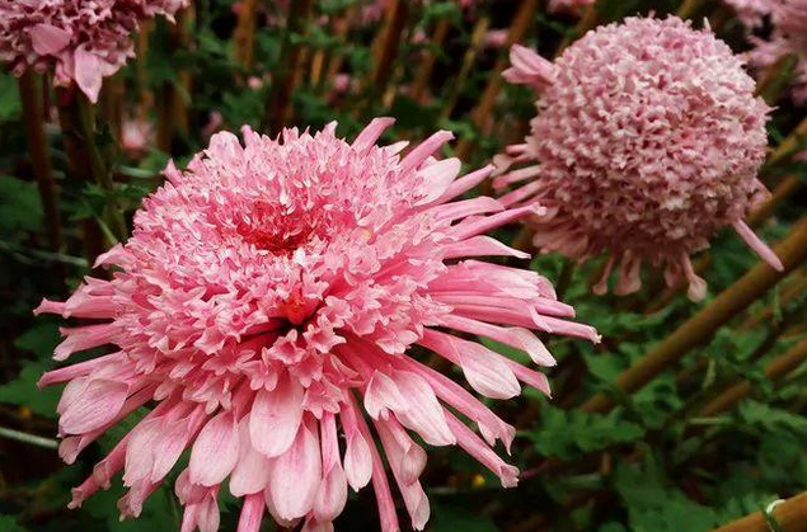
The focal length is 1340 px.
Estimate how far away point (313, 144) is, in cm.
47.0
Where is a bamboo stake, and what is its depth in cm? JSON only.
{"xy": [41, 155], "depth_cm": 60.3}
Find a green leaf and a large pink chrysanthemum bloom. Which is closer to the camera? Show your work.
Green leaf: at (580, 432), depth ≈ 58.6 cm
Large pink chrysanthemum bloom: at (639, 147), depth ≈ 51.3 cm
Comparison: 51.3 < 58.6
Answer: large pink chrysanthemum bloom
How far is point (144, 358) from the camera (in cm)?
44.1
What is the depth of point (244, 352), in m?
0.435
